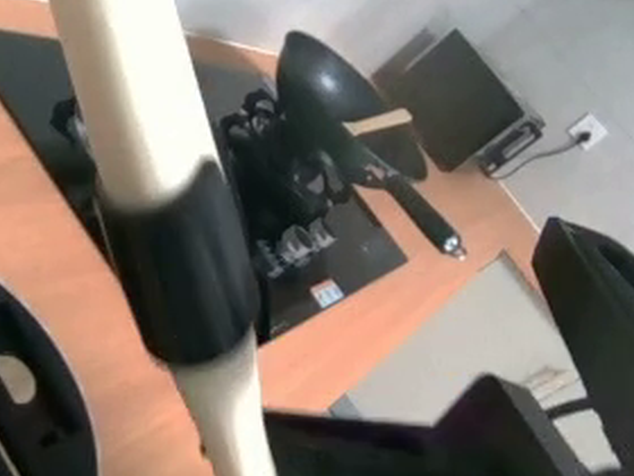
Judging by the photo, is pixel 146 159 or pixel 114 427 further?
pixel 114 427

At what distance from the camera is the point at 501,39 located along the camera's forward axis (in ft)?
6.91

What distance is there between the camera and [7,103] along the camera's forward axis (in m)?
0.69

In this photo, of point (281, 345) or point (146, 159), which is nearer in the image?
point (146, 159)

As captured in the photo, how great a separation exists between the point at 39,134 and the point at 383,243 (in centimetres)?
65.1

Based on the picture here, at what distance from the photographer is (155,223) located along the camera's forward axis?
102 millimetres

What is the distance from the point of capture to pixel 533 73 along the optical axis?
209.2 cm

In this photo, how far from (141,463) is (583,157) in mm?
1783

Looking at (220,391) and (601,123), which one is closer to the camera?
(220,391)

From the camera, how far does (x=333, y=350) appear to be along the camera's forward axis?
3.001 feet

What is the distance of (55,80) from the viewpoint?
79.1 cm

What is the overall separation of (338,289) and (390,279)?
18.6 centimetres

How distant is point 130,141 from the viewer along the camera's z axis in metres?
0.10

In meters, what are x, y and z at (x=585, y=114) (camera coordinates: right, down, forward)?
(0.693, -0.322, 2.059)

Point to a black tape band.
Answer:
[177, 273]

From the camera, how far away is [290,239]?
2.862 ft

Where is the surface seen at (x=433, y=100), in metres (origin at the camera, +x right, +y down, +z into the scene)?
(0.272, -0.329, 1.842)

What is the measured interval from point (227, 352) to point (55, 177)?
24.45 inches
